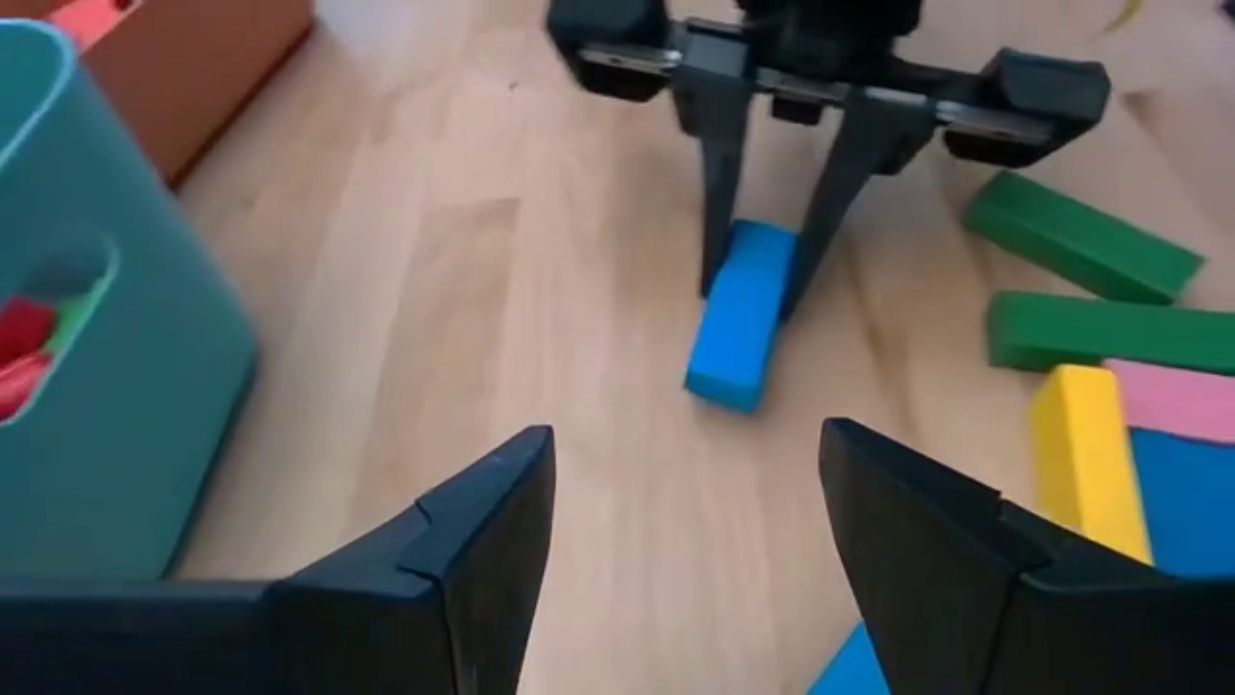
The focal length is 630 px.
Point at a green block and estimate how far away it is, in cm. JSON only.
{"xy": [1104, 253], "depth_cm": 22.2}
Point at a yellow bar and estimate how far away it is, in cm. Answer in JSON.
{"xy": [1083, 446], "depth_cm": 17.2}
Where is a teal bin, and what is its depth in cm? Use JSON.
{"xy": [109, 443], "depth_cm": 17.9}
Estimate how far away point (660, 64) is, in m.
0.22
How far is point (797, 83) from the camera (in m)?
0.21
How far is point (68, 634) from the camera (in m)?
0.04
